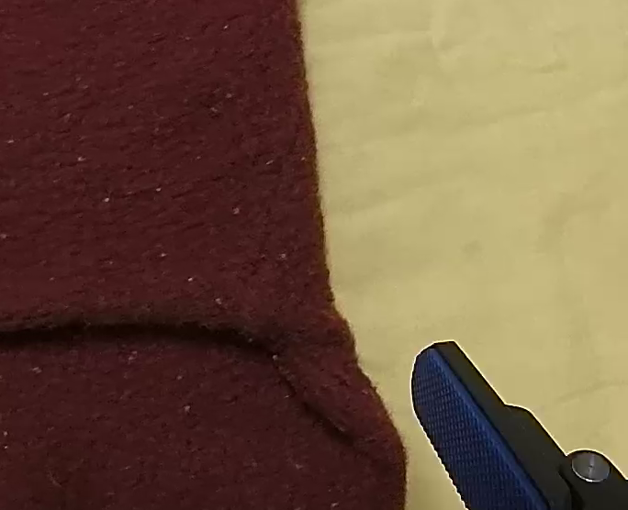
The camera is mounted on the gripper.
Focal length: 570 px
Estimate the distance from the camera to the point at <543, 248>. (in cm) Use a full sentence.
From where the picture was taken, the point at <543, 248> is about 20.3 cm away.

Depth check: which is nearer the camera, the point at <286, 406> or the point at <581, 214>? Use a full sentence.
In the comparison between the point at <286, 406> and the point at <581, 214>, the closer to the camera is the point at <286, 406>.

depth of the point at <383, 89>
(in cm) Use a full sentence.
Along the camera's viewing axis, the point at <383, 89> is 21.2 cm out.

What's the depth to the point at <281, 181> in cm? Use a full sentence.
Seen from the camera, the point at <281, 181> lies at a depth of 17.8 cm.

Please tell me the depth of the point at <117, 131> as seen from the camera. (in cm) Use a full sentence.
Relative to the camera, the point at <117, 131> sits at a depth of 17.9 cm.

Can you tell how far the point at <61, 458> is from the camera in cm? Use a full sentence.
The range from the camera to the point at <61, 458> is 15.6 cm.

